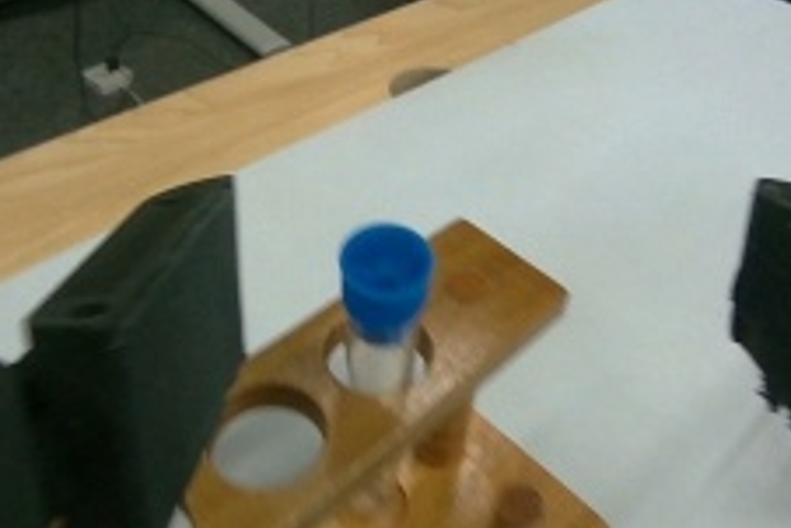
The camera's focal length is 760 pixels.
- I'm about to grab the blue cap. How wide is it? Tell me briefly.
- Width-wise, the blue cap comes in at 1.4 centimeters.
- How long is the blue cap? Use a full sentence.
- The maximum extent of the blue cap is roughly 2.1 centimeters.
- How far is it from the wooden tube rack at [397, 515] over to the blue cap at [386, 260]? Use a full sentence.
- A straight line from the wooden tube rack at [397, 515] to the blue cap at [386, 260] would be 10.6 centimeters long.
